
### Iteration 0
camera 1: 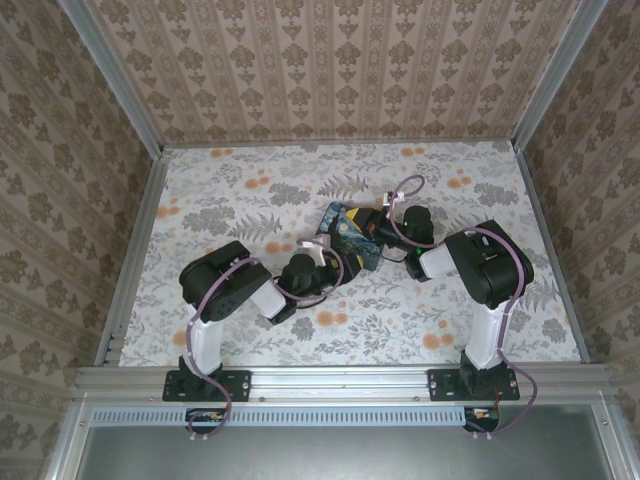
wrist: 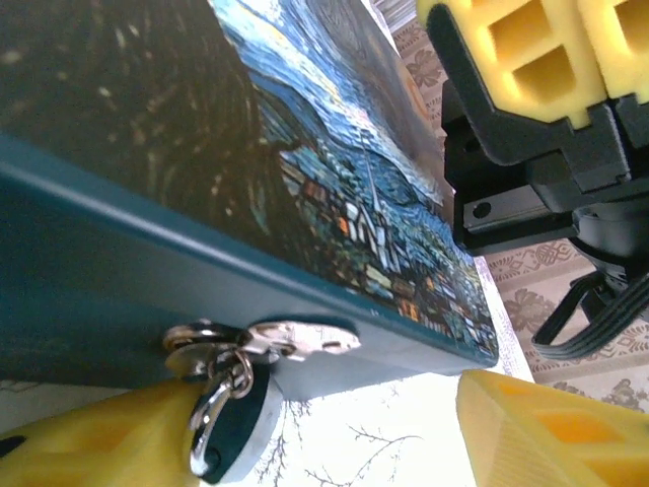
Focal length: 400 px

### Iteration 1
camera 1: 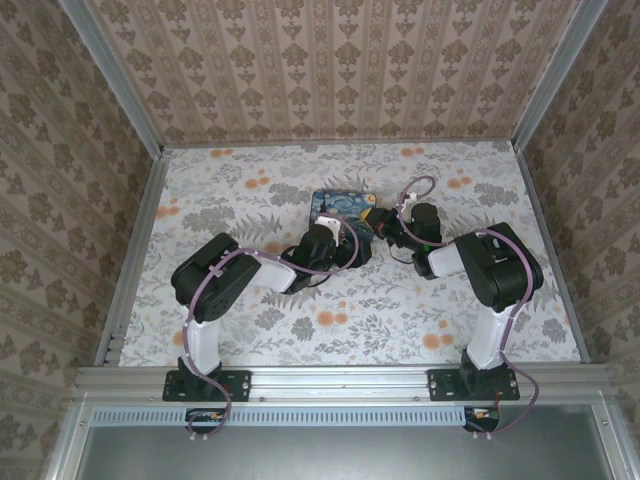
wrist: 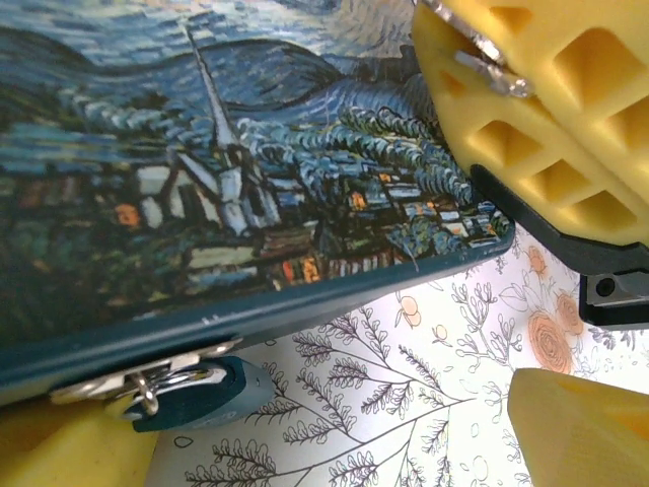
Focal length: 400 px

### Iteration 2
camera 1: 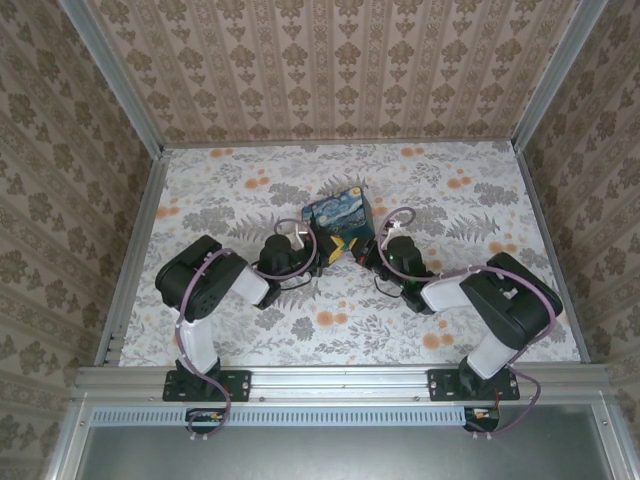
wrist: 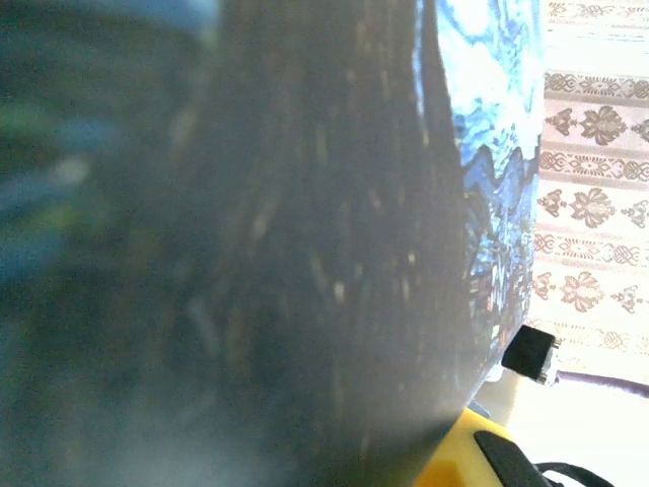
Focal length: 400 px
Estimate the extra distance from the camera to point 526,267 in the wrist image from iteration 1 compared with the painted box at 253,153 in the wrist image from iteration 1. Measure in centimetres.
Compared with the painted box at 253,153 in the wrist image from iteration 1, point 526,267 in the wrist image from iteration 1 is farther from the lens by 18.0 centimetres.
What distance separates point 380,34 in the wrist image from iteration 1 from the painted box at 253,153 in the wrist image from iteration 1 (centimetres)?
Going straight from point 380,34 in the wrist image from iteration 1 to the painted box at 253,153 in the wrist image from iteration 1 covers 5.3 centimetres.
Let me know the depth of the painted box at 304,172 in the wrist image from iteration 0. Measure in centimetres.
The painted box at 304,172 in the wrist image from iteration 0 is at a depth of 6.2 centimetres.
